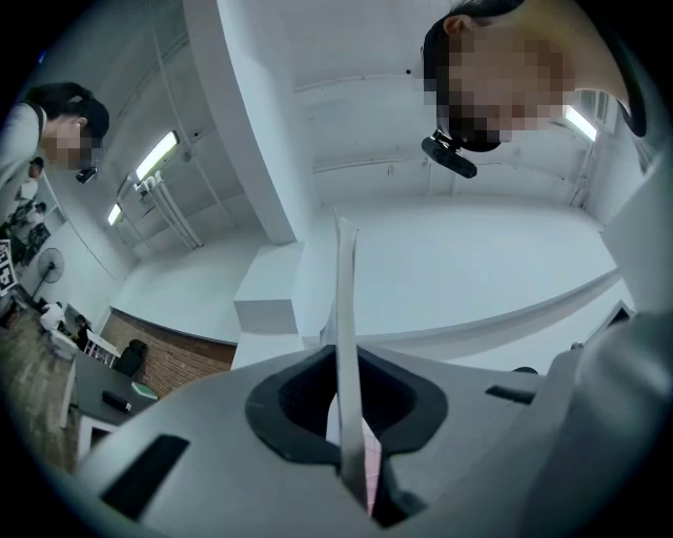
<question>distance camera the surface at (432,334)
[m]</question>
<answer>0.800 m</answer>
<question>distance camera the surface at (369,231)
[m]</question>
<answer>1.403 m</answer>
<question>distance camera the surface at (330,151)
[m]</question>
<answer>1.688 m</answer>
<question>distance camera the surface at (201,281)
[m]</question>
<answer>1.481 m</answer>
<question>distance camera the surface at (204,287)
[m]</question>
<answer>1.391 m</answer>
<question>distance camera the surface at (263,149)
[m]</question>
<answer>0.749 m</answer>
